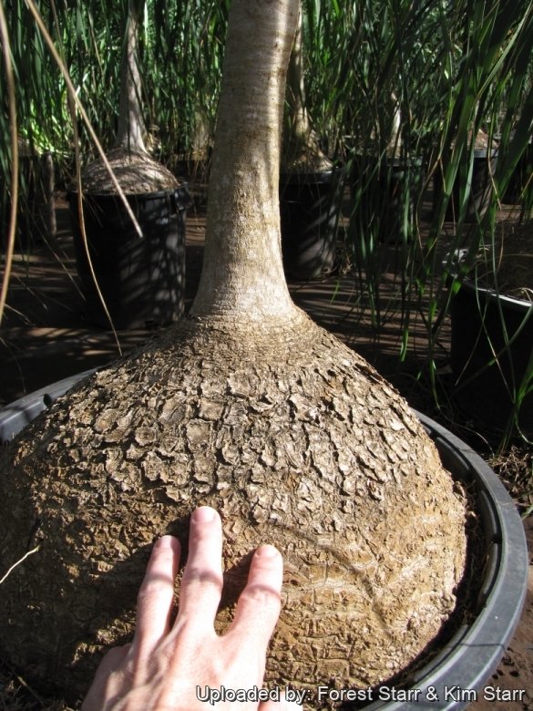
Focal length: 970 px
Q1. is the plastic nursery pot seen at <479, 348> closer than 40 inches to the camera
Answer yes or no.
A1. No

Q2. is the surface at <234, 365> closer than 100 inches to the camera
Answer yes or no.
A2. Yes

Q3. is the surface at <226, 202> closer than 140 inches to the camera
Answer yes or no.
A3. Yes

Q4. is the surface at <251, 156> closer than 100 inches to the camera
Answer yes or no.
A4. Yes

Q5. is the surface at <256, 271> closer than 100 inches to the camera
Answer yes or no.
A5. Yes

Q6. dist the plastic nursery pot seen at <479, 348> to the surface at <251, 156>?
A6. The actual distance between the plastic nursery pot seen at <479, 348> and the surface at <251, 156> is close to 117.5 centimeters.

